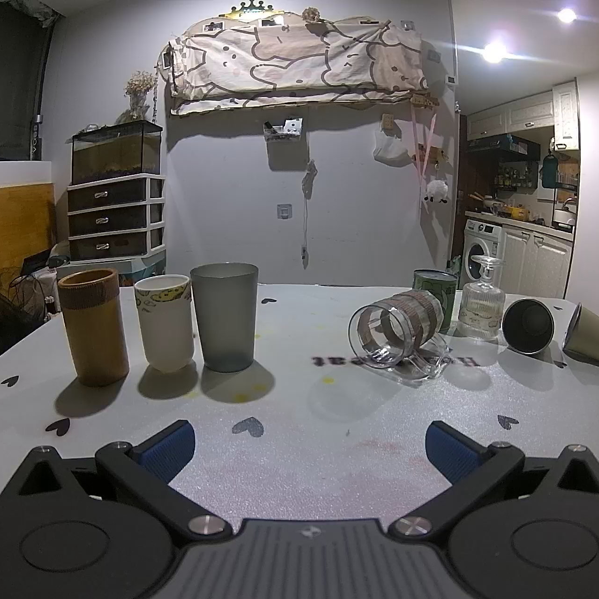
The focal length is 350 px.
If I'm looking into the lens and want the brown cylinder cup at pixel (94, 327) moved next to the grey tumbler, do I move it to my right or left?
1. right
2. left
2.

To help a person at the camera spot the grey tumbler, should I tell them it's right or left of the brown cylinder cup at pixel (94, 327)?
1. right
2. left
1.

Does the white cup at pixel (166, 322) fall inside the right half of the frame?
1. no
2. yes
1.

